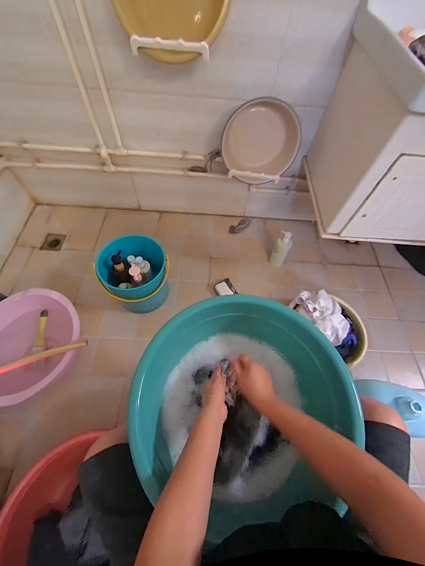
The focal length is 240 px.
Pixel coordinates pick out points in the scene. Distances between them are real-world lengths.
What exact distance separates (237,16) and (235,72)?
5.24 inches

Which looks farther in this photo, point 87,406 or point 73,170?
point 73,170

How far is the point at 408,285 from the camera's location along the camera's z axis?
3.988 feet

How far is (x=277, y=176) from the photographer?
0.942m

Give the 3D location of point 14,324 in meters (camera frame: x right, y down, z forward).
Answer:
(-0.742, 0.155, 0.897)

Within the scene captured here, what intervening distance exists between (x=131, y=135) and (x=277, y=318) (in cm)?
98.7

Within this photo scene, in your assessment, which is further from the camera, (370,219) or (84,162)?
(84,162)

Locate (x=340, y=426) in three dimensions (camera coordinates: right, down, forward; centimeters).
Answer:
(25.1, 28.0, 46.8)

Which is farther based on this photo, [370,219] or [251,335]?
[370,219]

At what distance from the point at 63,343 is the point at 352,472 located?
99.1 cm

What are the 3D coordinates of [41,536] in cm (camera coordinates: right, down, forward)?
(-44.5, 65.9, 62.2)

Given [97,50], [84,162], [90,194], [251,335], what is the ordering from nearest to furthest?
1. [251,335]
2. [97,50]
3. [84,162]
4. [90,194]

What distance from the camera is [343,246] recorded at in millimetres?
1318

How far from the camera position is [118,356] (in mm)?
987

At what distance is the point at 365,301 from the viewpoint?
1.155 metres

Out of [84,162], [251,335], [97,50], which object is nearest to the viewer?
[251,335]

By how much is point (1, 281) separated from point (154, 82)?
1.076 metres

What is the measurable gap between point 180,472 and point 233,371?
0.207m

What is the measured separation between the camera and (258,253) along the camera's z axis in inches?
48.21

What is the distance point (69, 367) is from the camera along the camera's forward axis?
89.8cm

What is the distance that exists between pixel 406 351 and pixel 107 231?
1.557 meters

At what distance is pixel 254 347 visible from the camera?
0.642 meters

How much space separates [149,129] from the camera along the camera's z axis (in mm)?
1008
